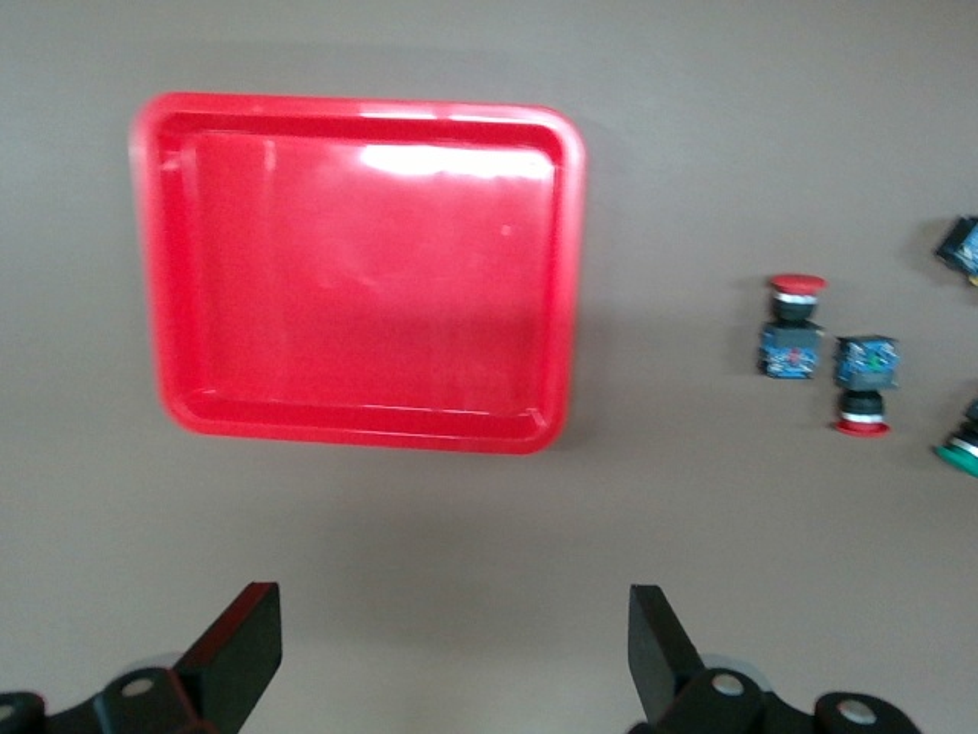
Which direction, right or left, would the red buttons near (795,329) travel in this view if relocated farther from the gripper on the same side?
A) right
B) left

A

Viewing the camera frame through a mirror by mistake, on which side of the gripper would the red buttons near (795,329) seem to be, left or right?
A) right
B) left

B

